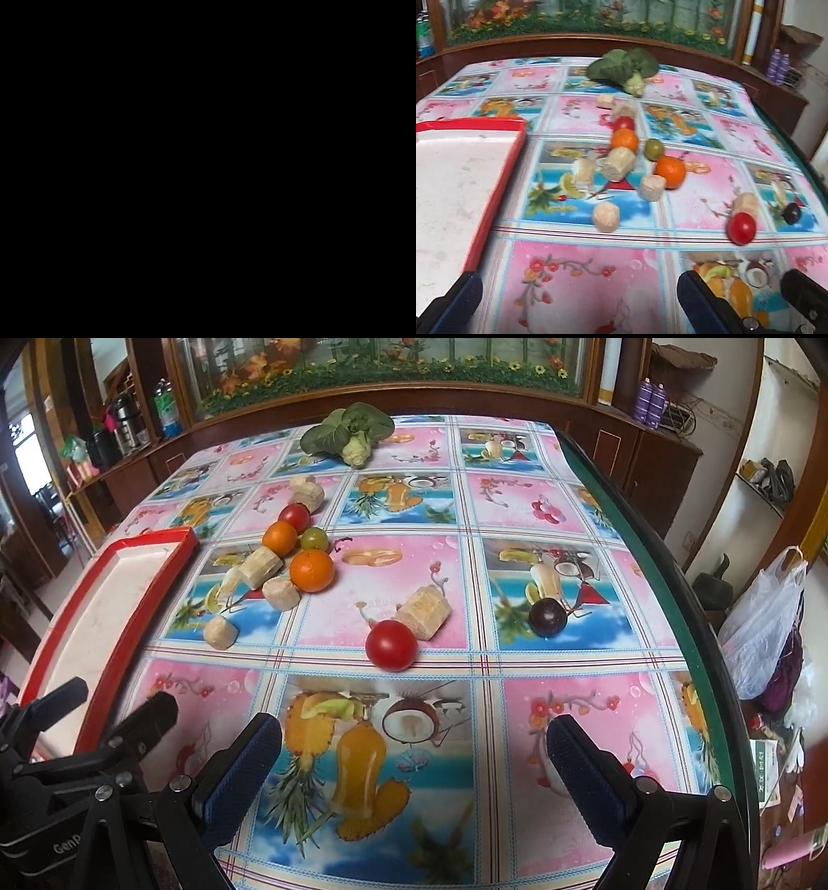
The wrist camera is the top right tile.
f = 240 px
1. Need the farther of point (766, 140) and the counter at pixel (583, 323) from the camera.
point (766, 140)
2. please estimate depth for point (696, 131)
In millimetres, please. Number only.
367
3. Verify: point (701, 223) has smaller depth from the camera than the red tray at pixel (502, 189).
no
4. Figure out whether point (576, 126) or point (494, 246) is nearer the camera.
point (494, 246)
